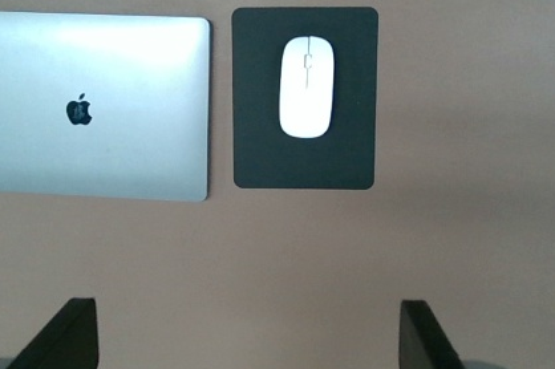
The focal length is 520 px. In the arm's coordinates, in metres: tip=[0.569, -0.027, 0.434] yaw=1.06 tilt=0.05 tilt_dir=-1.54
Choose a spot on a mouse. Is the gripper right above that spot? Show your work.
Mouse: pixel (307, 80)
Where the gripper would land: (286, 143)
Gap right in the image ≈ 0.023 m
Gap up in the image ≈ 0.073 m
Image right, in the arm's axes = (cos(yaw), sin(yaw)) = (cos(1.06), sin(1.06)) = (0.489, 0.872)
Image up, in the arm's axes = (-sin(yaw), cos(yaw)) = (-0.872, 0.489)
Move = gap right × image right + gap up × image up = 0.023 × (0.489, 0.872) + 0.073 × (-0.872, 0.489) = (-0.052, 0.056) m
Target = tip + move = (0.569, -0.027) + (-0.052, 0.056) = (0.517, 0.029) m
Distance to move = √((-0.052)² + 0.056²) = 0.076 m
Lined up (within 0.02 m)? 0.076 ≥ 0.02, so no
